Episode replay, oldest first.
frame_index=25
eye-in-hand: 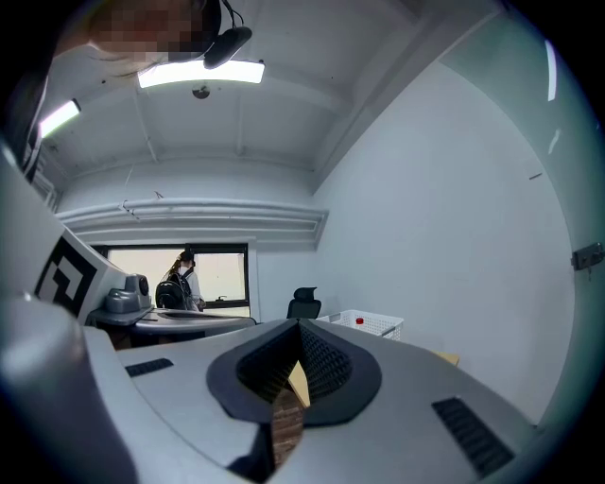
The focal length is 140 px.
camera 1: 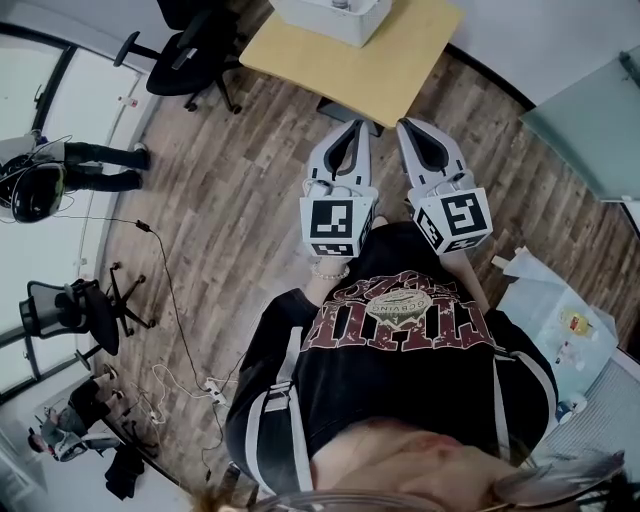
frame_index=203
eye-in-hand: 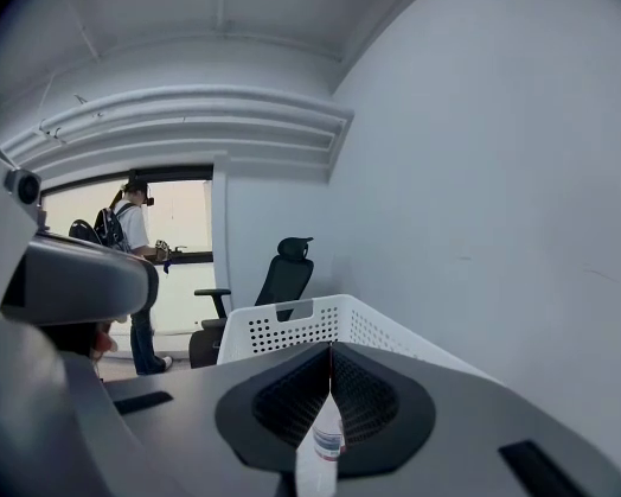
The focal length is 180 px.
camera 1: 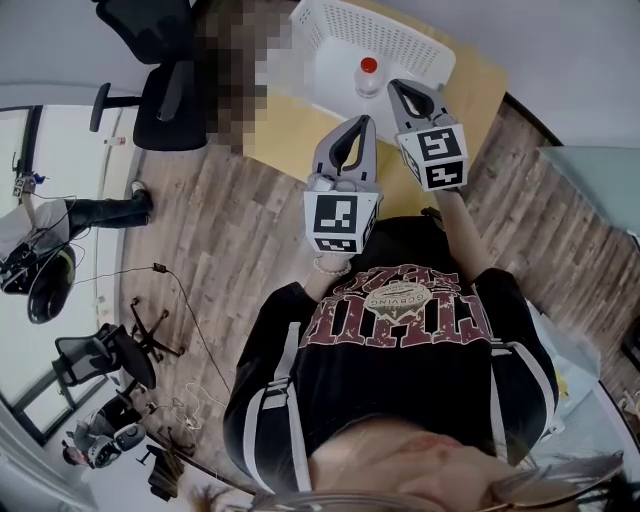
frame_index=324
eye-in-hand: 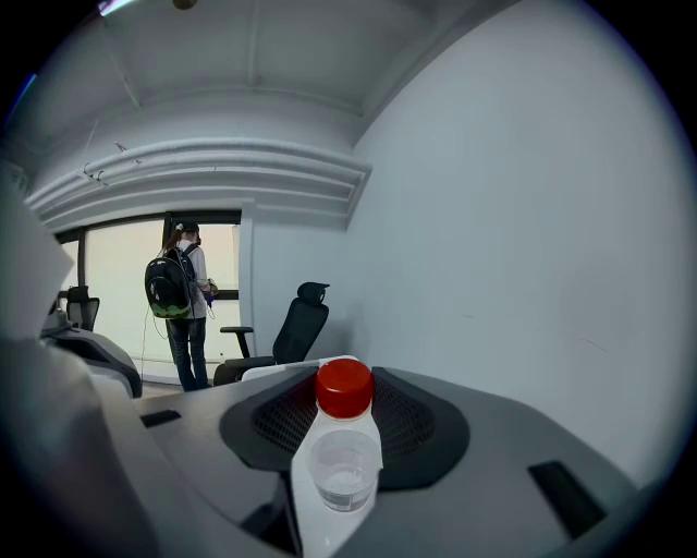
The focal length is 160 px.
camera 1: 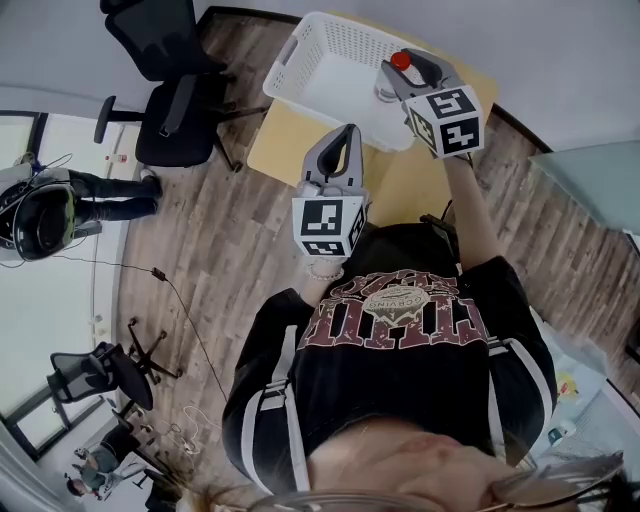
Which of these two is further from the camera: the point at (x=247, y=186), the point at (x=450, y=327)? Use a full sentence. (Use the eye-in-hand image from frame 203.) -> Between the point at (x=247, y=186) and the point at (x=450, y=327), the one lying at greater depth is the point at (x=247, y=186).
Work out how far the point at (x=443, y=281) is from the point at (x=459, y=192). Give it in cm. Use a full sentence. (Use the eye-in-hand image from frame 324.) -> A straight line from the point at (x=443, y=281) to the point at (x=459, y=192) would be 39.8 cm long.
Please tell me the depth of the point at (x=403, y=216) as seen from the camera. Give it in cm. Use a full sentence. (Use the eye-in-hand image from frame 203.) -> The image puts the point at (x=403, y=216) at a depth of 80.1 cm.
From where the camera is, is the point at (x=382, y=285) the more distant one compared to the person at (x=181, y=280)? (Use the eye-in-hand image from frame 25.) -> nope
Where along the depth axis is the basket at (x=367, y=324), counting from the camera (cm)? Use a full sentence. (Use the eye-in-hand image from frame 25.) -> The basket at (x=367, y=324) lies at roughly 68.7 cm from the camera.
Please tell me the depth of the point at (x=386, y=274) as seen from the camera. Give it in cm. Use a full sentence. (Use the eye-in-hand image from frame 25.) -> The point at (x=386, y=274) lies at roughly 110.3 cm from the camera.
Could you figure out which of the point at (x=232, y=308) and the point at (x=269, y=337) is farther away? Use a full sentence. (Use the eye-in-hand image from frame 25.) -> Comparing how far the point at (x=232, y=308) and the point at (x=269, y=337) are from the camera, the farther is the point at (x=232, y=308).
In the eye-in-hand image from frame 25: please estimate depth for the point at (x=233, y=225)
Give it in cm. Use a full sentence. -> Seen from the camera, the point at (x=233, y=225) lies at a depth of 183.2 cm.
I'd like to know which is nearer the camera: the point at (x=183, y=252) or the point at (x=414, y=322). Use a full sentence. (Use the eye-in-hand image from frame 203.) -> In the depth comparison of the point at (x=183, y=252) and the point at (x=414, y=322), the closer one is the point at (x=414, y=322).
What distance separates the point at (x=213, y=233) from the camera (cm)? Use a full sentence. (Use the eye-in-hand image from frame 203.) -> The point at (x=213, y=233) lies at roughly 144.2 cm from the camera.
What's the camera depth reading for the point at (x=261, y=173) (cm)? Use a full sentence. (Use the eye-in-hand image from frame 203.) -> From the lens, the point at (x=261, y=173) is about 148.2 cm away.
